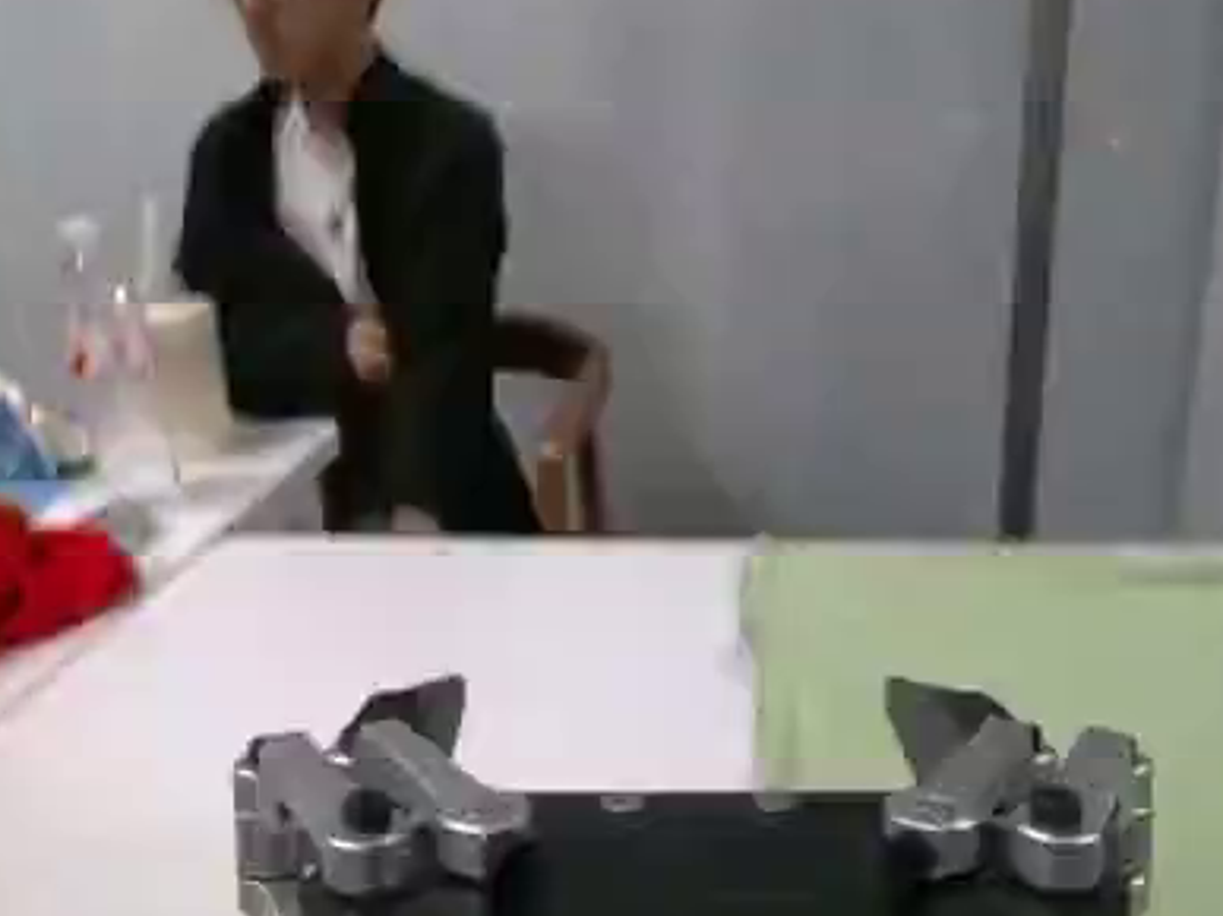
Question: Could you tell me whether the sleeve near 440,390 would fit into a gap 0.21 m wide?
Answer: yes

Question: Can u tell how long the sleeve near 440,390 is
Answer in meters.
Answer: My estimate is 0.371 m.

